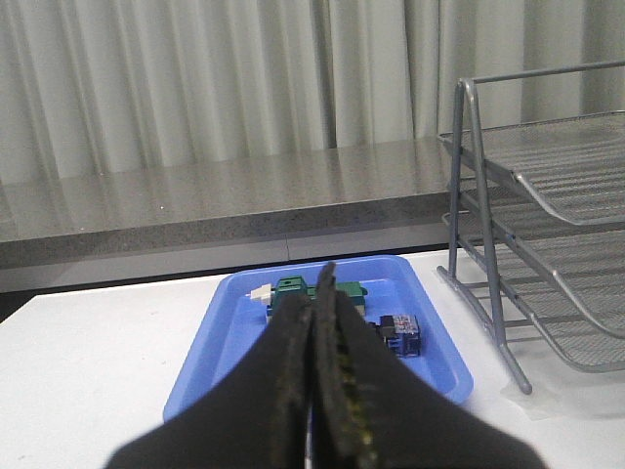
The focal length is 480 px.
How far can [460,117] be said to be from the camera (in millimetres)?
514

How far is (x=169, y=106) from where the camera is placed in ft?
4.00

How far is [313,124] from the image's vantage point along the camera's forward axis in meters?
1.20

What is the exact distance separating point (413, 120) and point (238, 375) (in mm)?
1209

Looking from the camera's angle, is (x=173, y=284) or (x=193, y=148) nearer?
(x=173, y=284)

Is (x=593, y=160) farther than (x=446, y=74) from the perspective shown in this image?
No

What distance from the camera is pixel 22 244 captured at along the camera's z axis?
74.8cm

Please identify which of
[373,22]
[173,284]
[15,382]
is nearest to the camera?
[15,382]

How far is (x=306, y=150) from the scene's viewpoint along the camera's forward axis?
1.23 metres

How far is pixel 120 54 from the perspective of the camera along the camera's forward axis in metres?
1.21

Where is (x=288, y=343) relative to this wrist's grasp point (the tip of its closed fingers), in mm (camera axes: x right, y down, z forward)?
(-4, -10, -30)

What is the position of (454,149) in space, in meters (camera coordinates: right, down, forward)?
(0.158, -0.074, 0.541)

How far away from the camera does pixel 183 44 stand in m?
1.18

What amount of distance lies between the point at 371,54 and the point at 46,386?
94.9cm

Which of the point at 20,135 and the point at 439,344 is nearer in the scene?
the point at 439,344

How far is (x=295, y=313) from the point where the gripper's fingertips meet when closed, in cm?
2.2

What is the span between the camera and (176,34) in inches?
46.43

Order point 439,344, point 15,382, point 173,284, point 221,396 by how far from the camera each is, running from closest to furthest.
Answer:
point 221,396
point 439,344
point 15,382
point 173,284

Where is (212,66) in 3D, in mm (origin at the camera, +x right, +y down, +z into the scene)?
(-241, -353, 1152)

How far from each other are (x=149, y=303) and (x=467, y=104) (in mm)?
495

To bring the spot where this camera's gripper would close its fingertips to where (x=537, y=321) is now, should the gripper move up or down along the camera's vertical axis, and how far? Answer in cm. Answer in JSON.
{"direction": "down", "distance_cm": 5.6}

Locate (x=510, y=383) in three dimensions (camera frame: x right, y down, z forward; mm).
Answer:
(177, 152, 439)

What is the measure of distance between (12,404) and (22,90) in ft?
3.27

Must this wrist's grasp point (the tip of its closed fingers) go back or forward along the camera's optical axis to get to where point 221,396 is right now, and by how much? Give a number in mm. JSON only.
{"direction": "back", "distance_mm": 47}

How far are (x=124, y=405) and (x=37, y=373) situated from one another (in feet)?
0.47

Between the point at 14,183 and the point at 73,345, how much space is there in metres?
0.86

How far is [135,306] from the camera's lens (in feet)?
2.24
